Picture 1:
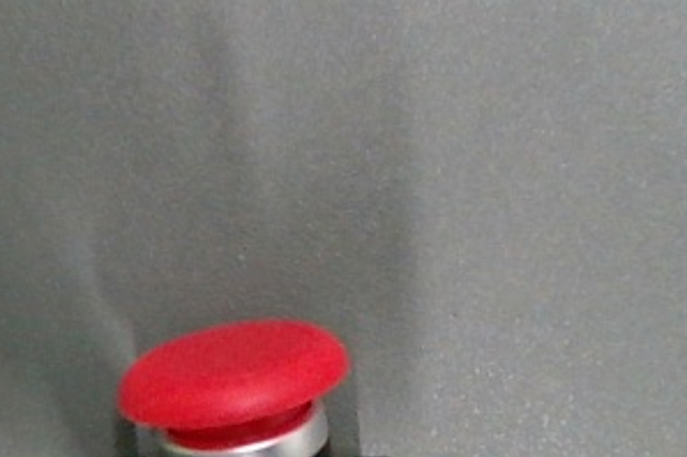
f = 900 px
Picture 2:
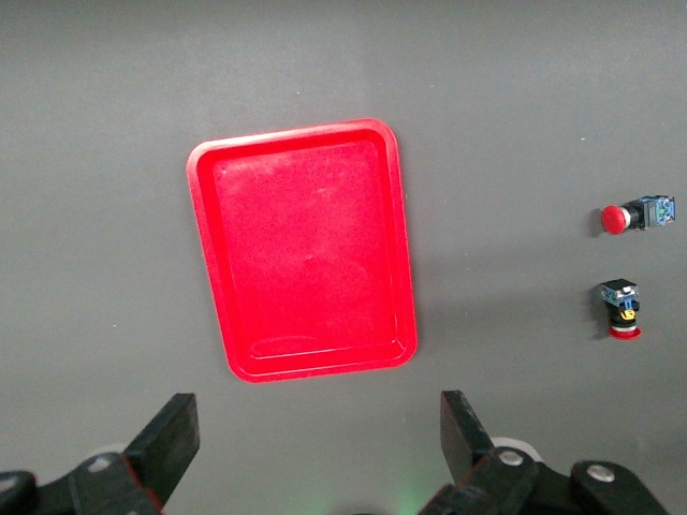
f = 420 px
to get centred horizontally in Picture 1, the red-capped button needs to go right.
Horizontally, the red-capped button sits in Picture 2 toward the right.
